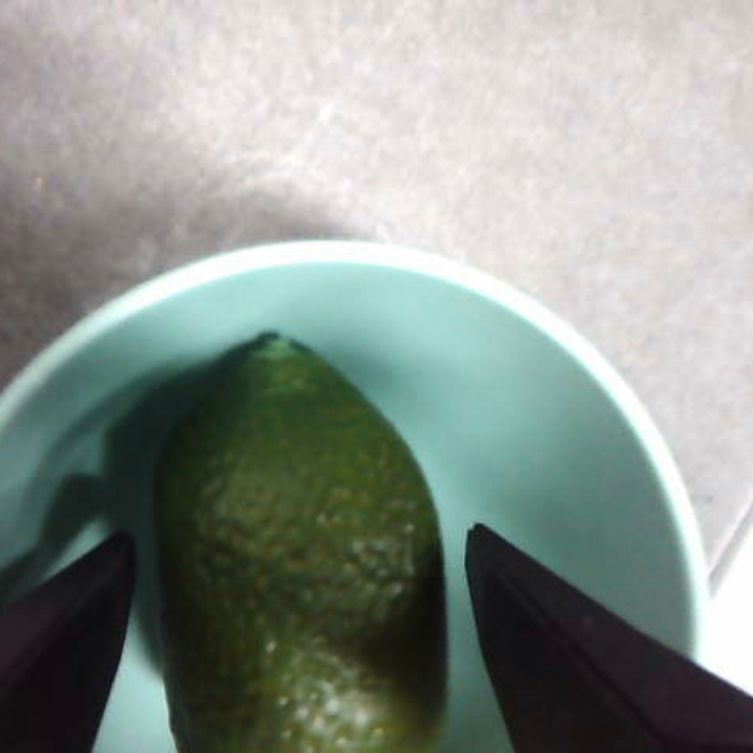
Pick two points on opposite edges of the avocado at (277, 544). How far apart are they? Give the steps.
Real size ≈ 4.5 cm
Opposite edges: (156, 544), (440, 544)
Apparent size = 440 - 156 = 284 px
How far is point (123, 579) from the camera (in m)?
0.114
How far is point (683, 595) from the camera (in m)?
0.119
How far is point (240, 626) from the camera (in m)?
0.101
